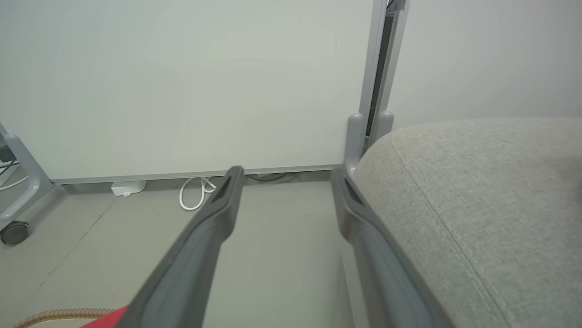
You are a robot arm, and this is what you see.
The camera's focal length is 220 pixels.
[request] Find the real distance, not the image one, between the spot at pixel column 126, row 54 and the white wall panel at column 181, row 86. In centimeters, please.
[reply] 12.8 centimeters
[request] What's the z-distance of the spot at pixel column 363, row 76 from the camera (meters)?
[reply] 0.529 meters
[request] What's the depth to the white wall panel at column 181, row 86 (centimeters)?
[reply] 52.5 centimeters
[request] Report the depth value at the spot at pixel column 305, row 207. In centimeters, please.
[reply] 64.0 centimeters
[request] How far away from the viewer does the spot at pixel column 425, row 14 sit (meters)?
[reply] 0.456 meters
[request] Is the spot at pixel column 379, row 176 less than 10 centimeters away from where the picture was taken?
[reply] no
